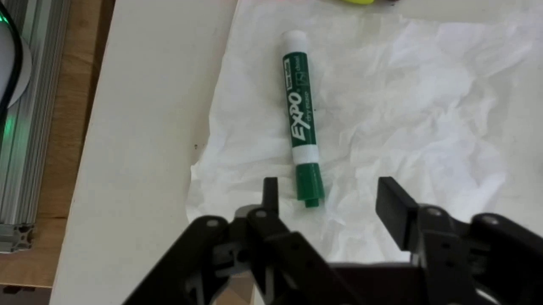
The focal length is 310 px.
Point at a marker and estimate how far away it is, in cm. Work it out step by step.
Pixel: (301, 101)
Edge pixels: (291, 31), (312, 207)
Apparent size = √((312 - 291)² + (207 - 31)²) = 177 px
Actual size ≈ 11.8 cm
Distance from the camera = focal length × actual size / apparent size = 310 × 11.8 / 177 = 20.7 cm
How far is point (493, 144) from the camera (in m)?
0.20
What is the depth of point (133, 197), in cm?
21.7
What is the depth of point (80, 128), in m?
0.47
